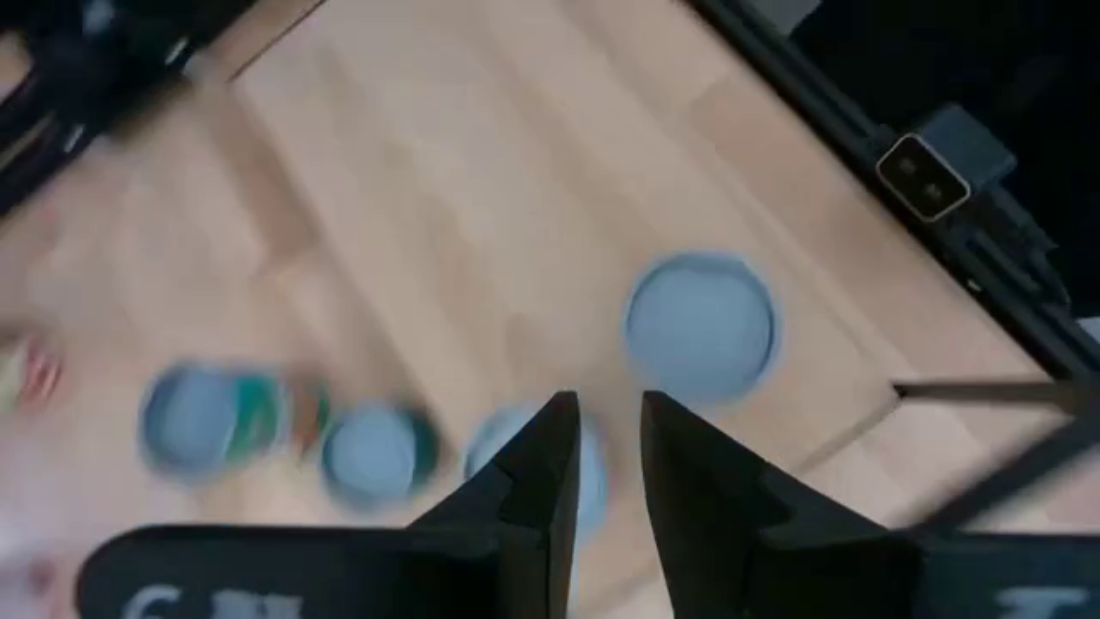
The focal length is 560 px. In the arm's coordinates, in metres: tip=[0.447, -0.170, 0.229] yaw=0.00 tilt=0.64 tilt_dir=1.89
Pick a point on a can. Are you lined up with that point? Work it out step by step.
Can: pixel (700, 327)
Where the gripper would land, going straight down: (664, 442)
Gap right in the image ≈ 0.023 m
Gap up in the image ≈ 0.045 m
Image right, in the arm's axes = (cos(yaw), sin(yaw)) = (cos(0.00), sin(0.00)) = (1.000, 0.000)
Image up, in the arm's axes = (-sin(yaw), cos(yaw)) = (0.000, 1.000)
Move = gap right × image right + gap up × image up = 0.023 × (1.000, 0.000) + 0.045 × (0.000, 1.000) = (0.023, 0.045) m
Target = tip + move = (0.447, -0.170) + (0.023, 0.045) = (0.470, -0.125) m
Distance to move = √(0.023² + 0.045²) = 0.051 m
Lined up (within 0.02 m)? 0.051 ≥ 0.02, so no
